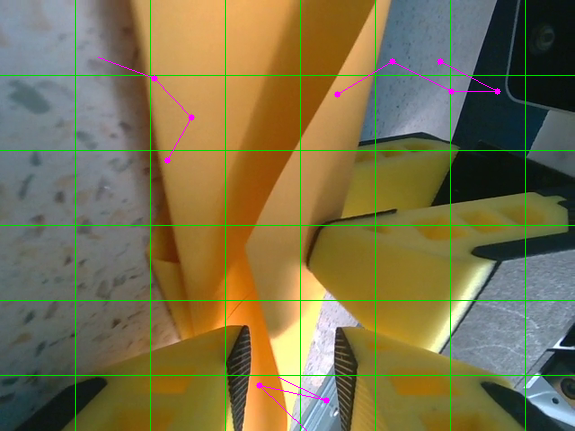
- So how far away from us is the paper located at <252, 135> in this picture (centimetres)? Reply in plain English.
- Roughly 7.8 centimeters.
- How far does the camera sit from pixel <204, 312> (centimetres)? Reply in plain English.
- Approximately 9.0 centimeters.
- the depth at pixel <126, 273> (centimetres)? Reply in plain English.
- 7.0 centimeters or so.
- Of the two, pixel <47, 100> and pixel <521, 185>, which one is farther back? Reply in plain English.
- I think pixel <521, 185>.
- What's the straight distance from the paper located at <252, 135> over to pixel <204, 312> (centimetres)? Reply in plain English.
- ~4.6 centimeters
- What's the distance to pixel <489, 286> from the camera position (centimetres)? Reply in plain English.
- Depth: 7.5 centimeters.
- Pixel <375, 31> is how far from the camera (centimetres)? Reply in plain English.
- Roughly 8.3 centimeters from the viewpoint.
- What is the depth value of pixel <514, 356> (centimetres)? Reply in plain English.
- Around 8.9 centimeters.
